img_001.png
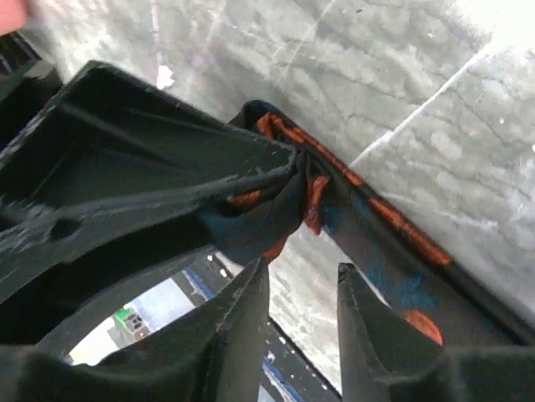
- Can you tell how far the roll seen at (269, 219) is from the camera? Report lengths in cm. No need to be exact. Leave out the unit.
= 16
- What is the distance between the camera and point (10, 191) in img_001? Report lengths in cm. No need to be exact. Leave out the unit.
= 15
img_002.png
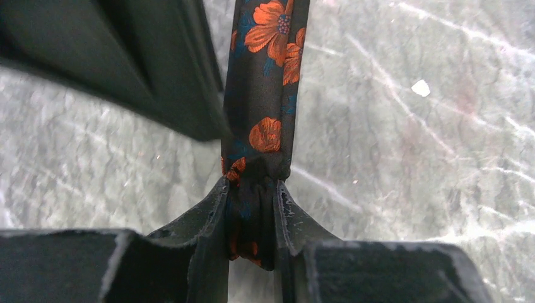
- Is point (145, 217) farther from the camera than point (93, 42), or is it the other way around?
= point (145, 217)
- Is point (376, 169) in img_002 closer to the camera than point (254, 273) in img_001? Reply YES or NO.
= NO
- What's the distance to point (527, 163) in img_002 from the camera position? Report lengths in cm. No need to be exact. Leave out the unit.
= 15
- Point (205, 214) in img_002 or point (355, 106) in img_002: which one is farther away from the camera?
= point (355, 106) in img_002
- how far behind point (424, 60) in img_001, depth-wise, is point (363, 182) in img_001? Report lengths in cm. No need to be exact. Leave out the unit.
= 4
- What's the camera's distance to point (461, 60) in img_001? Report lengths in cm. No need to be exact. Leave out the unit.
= 11
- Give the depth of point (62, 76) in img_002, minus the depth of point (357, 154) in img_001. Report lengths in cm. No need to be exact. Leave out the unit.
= -7
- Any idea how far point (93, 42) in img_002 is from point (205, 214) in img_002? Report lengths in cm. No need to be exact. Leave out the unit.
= 7
